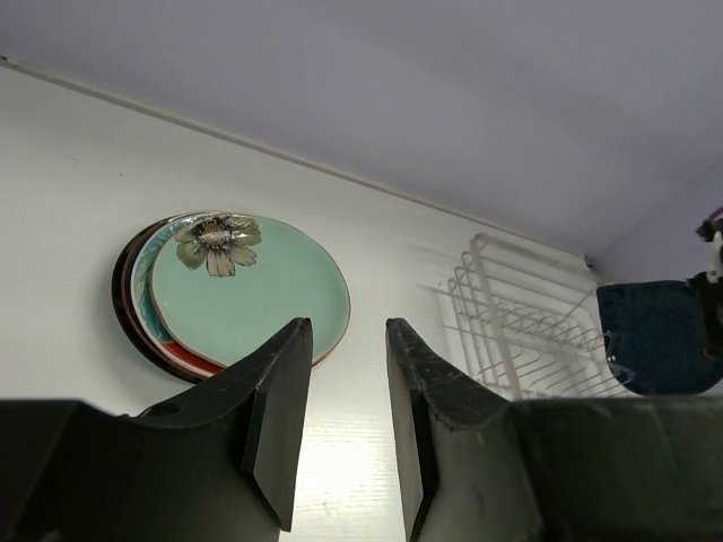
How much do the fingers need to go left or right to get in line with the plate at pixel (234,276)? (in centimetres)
My estimate is 13.0 cm left.
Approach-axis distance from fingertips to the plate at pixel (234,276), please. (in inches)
Something like 8.3 in.
